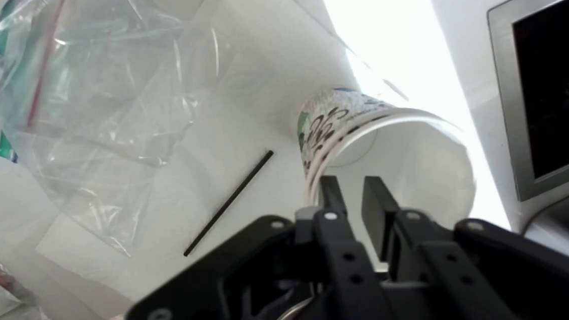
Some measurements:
* **camera range to the surface at (83, 193) (centimeters):** 21.5
* **range the surface at (373, 220) to the surface at (83, 193) (centimeters):** 16.5
* **Euclidean the surface at (328, 29)–the surface at (82, 264) (centimeters):** 27.9
* **lens-to-surface at (63, 254) distance (centimeters):** 30.8
* **Euclidean the surface at (137, 82)–the surface at (63, 254) (centimeters):** 20.6
* **the surface at (82, 264) z distance from camera (centimeters):** 31.5
* **the surface at (373, 220) distance from lens (centimeters):** 15.8
